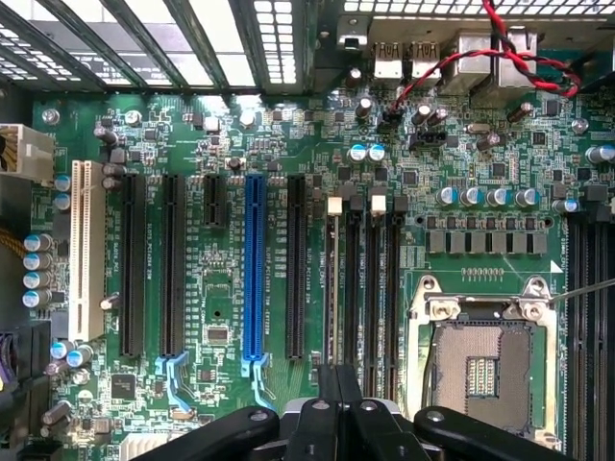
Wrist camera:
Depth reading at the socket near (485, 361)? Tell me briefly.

19.2cm.

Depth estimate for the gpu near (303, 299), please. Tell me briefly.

I can't see the gpu here.

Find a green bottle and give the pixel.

No green bottle in view, so I can't say.

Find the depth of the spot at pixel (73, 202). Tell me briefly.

Roughly 17.7cm.

